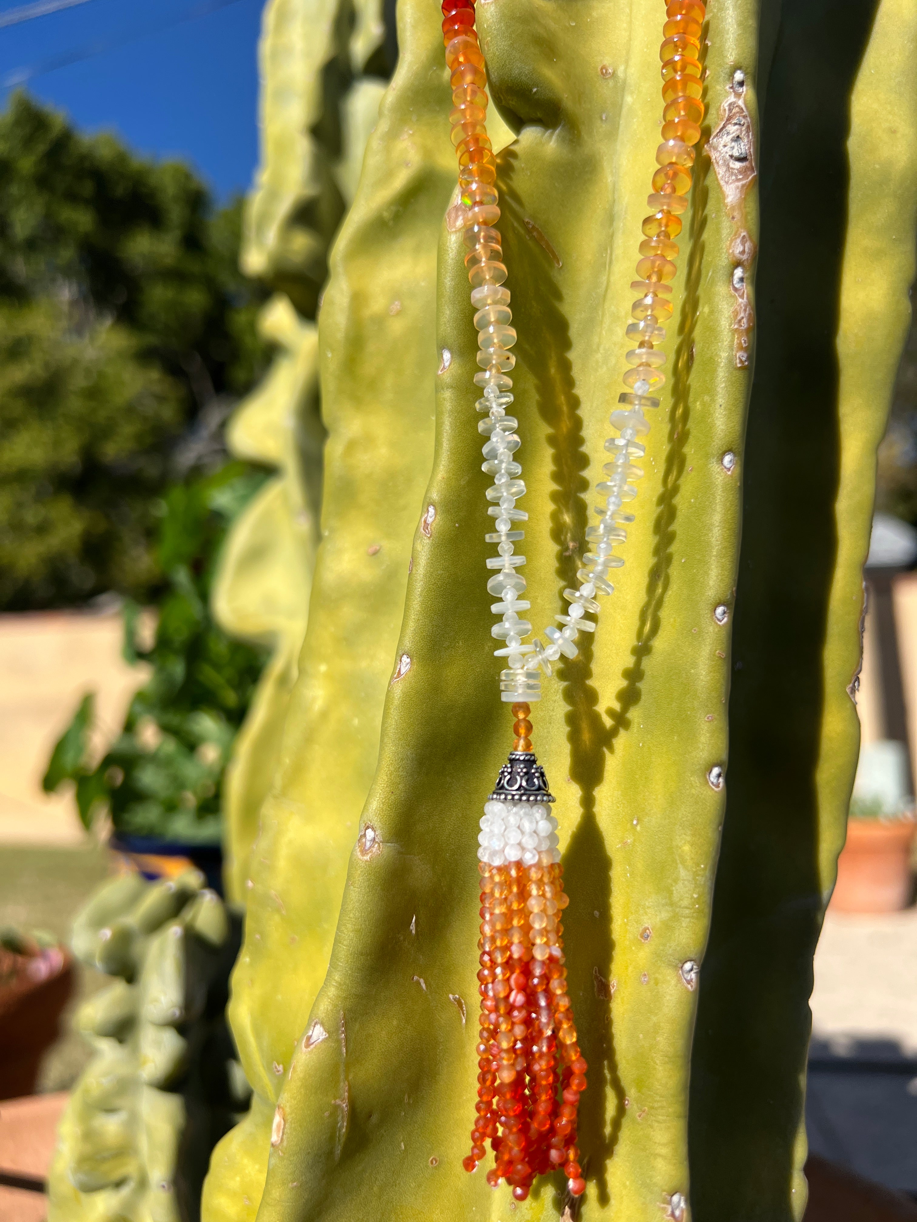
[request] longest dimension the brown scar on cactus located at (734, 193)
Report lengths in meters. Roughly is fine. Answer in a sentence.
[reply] The span of the brown scar on cactus located at (734, 193) along its longest direction is 0.05 m.
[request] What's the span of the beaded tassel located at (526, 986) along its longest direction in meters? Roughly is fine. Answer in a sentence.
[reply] Measured end to end, the beaded tassel located at (526, 986) is approximately 0.08 m.
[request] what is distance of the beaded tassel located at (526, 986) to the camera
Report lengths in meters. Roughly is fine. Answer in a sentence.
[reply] Looking through the camera, the beaded tassel located at (526, 986) is about 0.26 m away.
